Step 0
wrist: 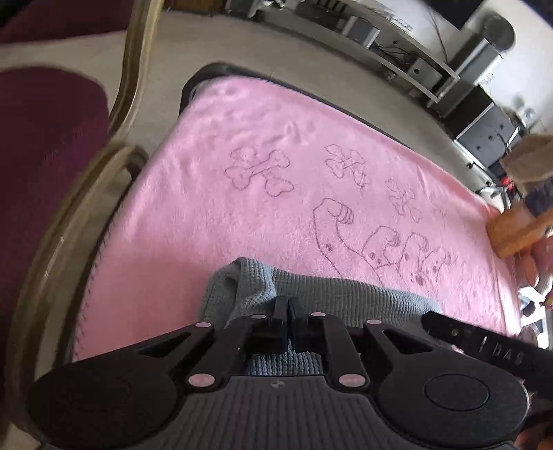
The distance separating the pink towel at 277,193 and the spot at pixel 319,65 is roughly 159 centimeters.
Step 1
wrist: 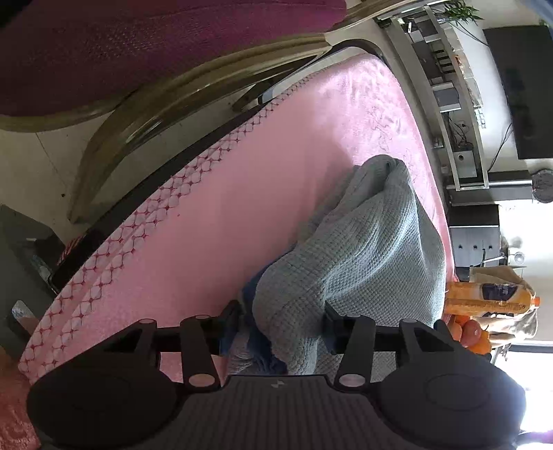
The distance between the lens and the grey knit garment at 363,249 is 15 centimeters.
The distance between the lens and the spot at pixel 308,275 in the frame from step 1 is 13 centimeters.
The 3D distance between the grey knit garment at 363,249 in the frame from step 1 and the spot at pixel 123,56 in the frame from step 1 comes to 16 centimeters.
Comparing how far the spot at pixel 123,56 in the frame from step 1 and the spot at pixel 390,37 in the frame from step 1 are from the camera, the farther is the spot at pixel 390,37 in the frame from step 1.
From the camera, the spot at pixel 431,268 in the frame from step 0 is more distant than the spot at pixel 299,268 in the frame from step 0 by 5 centimeters.
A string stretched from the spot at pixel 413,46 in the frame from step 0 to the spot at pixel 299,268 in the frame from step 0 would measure 227 centimeters.
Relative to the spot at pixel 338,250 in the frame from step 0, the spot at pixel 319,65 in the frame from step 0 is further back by 112 centimeters.
